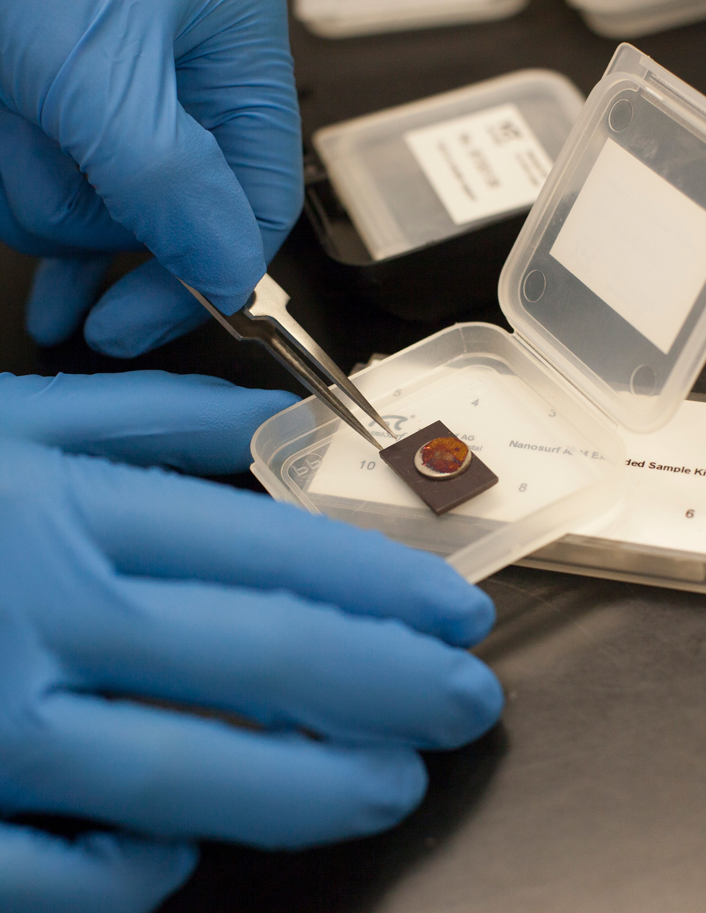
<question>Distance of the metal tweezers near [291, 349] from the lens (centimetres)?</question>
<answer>19.3 cm from the camera.</answer>
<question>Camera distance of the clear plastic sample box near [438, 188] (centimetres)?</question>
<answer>Close to 23.3 cm.</answer>
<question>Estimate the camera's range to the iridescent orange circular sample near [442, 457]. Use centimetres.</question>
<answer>Its depth is about 17.4 cm.</answer>
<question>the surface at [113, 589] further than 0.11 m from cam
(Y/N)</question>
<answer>Y</answer>
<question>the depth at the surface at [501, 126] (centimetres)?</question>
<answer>Close to 24.4 cm.</answer>
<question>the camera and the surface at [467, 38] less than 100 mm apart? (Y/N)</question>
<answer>N</answer>
